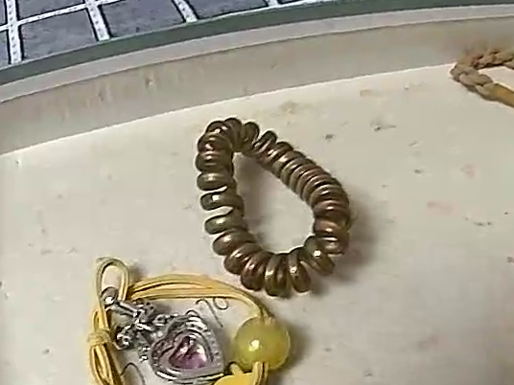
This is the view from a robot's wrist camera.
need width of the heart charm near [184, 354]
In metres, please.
To grasp the heart charm near [184, 354], the gripper must open about 0.019 metres.
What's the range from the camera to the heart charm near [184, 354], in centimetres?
The range from the camera to the heart charm near [184, 354] is 14.4 centimetres.
